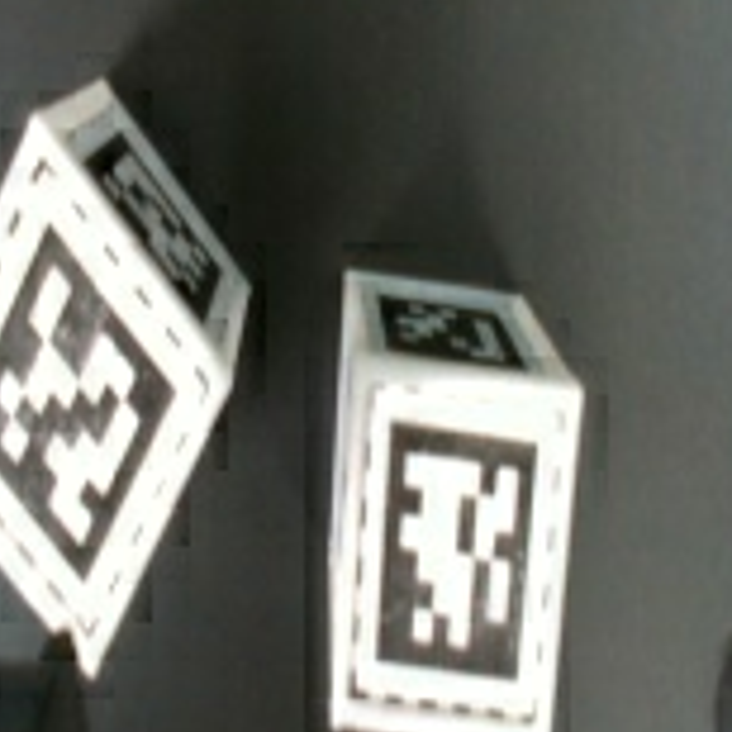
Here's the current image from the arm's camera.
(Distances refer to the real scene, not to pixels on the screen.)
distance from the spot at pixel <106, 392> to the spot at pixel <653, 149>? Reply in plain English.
approx 9.1 cm

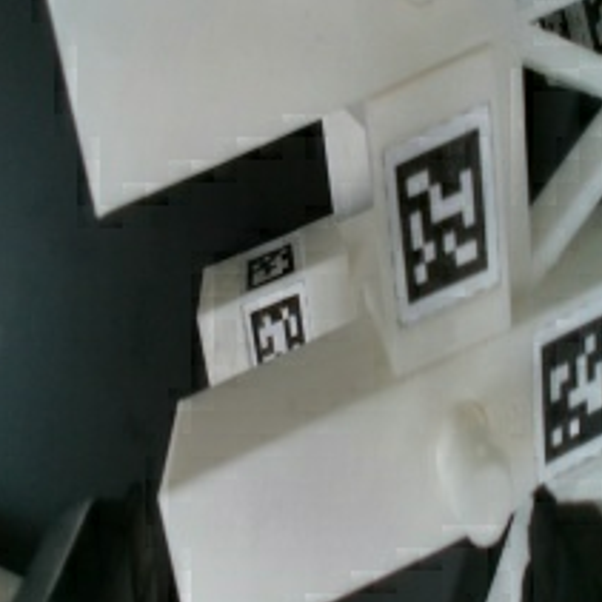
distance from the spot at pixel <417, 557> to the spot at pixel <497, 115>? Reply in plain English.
approx 6.6 cm

